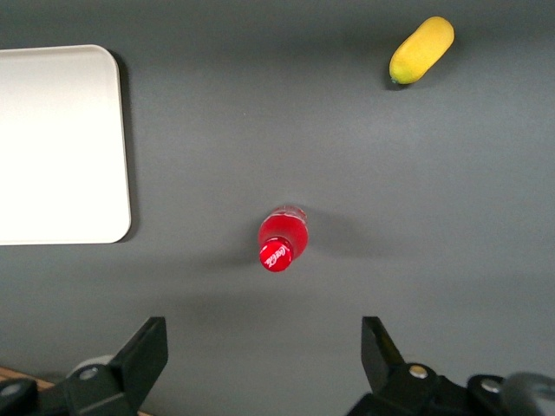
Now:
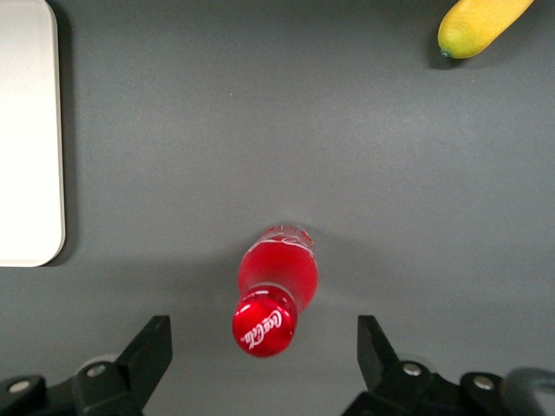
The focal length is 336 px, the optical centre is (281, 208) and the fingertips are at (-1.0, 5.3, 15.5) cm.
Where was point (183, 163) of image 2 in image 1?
[212, 164]
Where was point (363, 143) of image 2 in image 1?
[340, 145]
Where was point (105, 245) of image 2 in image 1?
[159, 225]
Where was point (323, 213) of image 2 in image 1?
[313, 196]
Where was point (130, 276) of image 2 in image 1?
[178, 247]
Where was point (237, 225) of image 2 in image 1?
[252, 207]
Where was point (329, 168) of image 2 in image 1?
[317, 164]
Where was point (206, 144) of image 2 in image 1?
[228, 150]
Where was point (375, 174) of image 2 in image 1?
[350, 167]
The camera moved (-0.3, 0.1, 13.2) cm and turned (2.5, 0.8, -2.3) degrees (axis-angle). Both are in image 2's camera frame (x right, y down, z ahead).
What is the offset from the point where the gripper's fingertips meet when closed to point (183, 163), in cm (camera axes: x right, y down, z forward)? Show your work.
In image 1: (212, 164)
Lens distortion: small
Corrected for the turn = (212, 164) rotated by (-2.5, -0.8, 2.3) degrees = (209, 176)
Parallax in x = 209 - 183 = 26 px
Pixels from centre = 209 - 281 = -72 px
Depth = (focal length * move right - pixels from centre * move ahead) / parallax = (336 * (-0.3) - (-72) * 13.2) / 26 = (-100.8 - (-950.4)) / 26 = 849.6 / 26 = 32.7 cm
Right of the camera = (x - centre x) * depth / focal length = (183 - 281) * 32.7 / 336 = -9.5 cm
Down from the camera = (y - centre y) * depth / focal length = (163 - 208) * 32.7 / 336 = -4.4 cm
Offset = (right, down, depth) - fingertips = (-9.5, -4.4, 32.7) - (-1.0, 5.3, 15.5) = (-8.5, -9.7, 17.2) cm
Between the fingers? no
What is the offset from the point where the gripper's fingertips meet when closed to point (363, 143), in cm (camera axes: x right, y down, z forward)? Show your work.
In image 1: (340, 145)
Lens distortion: small
Corrected for the turn = (340, 145) rotated by (-2.5, -0.8, 2.3) degrees = (337, 162)
Parallax in x = 337 - 363 = -26 px
Pixels from centre = 337 - 281 = 56 px
Depth = (focal length * move right - pixels from centre * move ahead) / parallax = (336 * (-0.3) - 56 * 13.2) / (-26) = (-100.8 - 739.2) / (-26) = -840 / (-26) = 32.3 cm
Right of the camera = (x - centre x) * depth / focal length = (363 - 281) * 32.3 / 336 = 7.9 cm
Down from the camera = (y - centre y) * depth / focal length = (143 - 208) * 32.3 / 336 = -6.2 cm
Offset = (right, down, depth) - fingertips = (7.9, -6.2, 32.3) - (-1.0, 5.3, 15.5) = (8.9, -11.5, 16.8) cm
Between the fingers? no
